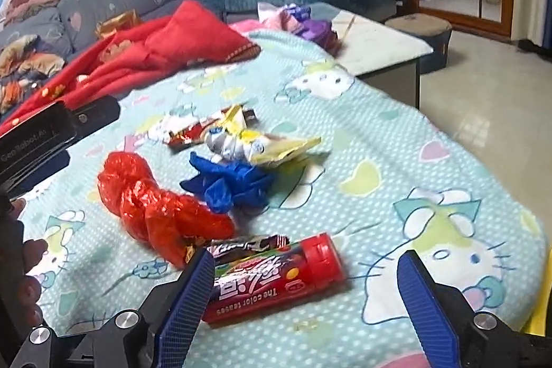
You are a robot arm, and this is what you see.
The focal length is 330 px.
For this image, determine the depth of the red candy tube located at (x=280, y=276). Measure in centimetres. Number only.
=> 18.2
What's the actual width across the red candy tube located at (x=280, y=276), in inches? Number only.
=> 1.3
